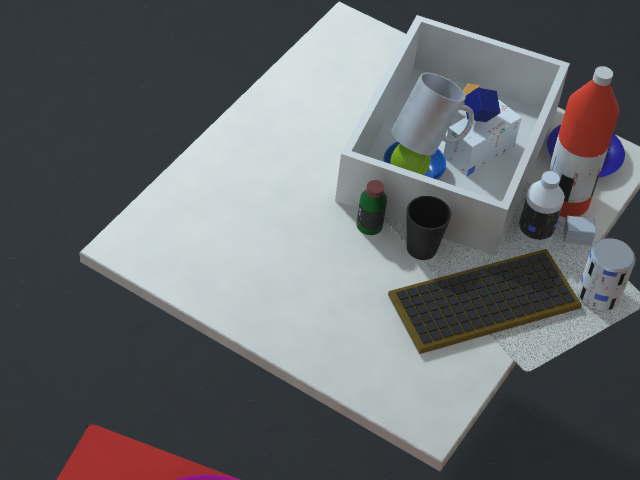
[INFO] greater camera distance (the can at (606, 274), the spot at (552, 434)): the spot at (552, 434)
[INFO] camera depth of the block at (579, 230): 2.56 meters
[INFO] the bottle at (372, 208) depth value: 2.51 meters
